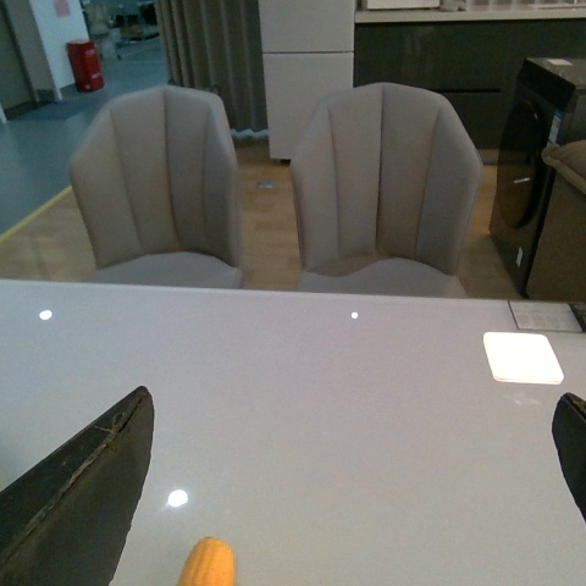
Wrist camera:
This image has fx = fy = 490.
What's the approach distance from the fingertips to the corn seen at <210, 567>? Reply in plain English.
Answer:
Roughly 14.1 cm.
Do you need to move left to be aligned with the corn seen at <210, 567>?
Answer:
Yes.
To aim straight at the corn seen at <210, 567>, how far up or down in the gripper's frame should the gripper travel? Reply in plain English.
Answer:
Just 29.4 cm down.
